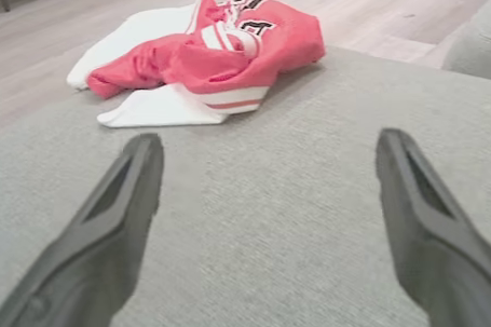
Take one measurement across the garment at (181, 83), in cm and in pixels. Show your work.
Actual span ≈ 19.1 cm
Edge pixels: (117, 126), (296, 9)
Apparent span = √((296 − 117)² + (126 − 9)²) = 214 px
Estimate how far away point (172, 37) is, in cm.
48.5
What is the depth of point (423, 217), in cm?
8.2
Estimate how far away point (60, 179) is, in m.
0.369
